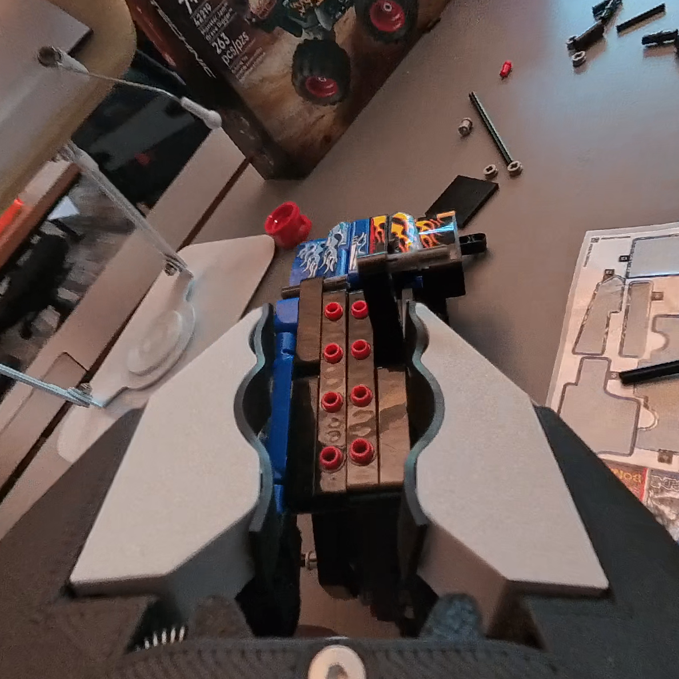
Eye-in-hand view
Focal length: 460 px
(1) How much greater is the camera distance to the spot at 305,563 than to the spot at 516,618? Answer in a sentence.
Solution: From the camera, the spot at 305,563 is more distant than the spot at 516,618 by 0.139 metres.
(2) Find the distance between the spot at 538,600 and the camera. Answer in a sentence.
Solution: The distance between the lens and the spot at 538,600 is 0.059 metres.
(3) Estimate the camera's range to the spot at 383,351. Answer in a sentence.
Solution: The spot at 383,351 appears at a camera distance of 0.129 metres.
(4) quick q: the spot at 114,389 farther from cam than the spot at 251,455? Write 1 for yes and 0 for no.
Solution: 1
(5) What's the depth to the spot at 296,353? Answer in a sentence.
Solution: The z-distance from the camera to the spot at 296,353 is 0.134 metres.
